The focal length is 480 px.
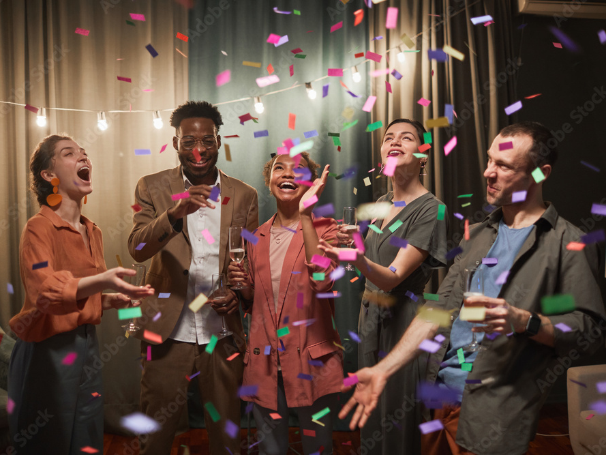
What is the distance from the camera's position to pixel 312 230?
6.84ft

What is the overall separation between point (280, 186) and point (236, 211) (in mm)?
265

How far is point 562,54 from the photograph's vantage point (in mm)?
3872

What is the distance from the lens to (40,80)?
3543 millimetres

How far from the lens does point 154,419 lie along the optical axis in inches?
87.3

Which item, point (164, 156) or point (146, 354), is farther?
point (164, 156)

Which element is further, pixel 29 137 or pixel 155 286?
pixel 29 137

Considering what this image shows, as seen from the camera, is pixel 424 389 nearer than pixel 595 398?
Yes

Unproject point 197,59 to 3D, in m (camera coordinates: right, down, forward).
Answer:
(-0.82, -1.30, 3.70)

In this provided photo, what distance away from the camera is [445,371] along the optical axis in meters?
1.71

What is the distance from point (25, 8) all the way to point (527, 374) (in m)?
4.01

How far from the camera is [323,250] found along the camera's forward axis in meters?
2.08

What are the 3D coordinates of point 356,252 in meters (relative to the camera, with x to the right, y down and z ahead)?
(0.20, 0.10, 1.82)

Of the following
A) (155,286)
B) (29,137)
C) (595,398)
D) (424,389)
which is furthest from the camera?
(29,137)

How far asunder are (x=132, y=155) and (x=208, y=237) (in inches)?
62.4

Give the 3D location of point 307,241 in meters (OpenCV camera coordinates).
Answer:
(0.02, 0.06, 2.07)

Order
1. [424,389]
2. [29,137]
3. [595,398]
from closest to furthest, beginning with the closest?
[424,389]
[595,398]
[29,137]

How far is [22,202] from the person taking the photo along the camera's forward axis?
353cm

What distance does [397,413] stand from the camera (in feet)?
6.80

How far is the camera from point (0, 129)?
3.50 metres

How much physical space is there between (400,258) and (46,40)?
10.6ft

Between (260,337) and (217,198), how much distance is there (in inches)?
28.2

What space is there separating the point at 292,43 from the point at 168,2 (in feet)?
3.24
